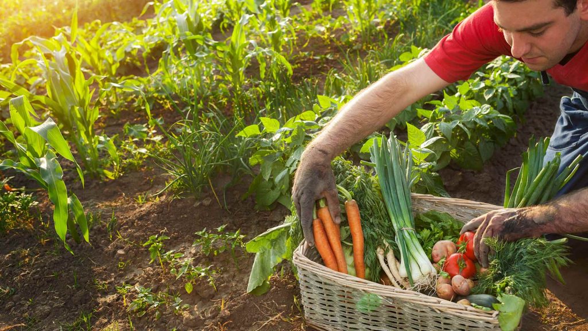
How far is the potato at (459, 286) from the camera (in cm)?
201.8
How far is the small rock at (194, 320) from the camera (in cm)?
240.8
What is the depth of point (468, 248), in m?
2.160
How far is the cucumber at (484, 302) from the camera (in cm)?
189.9
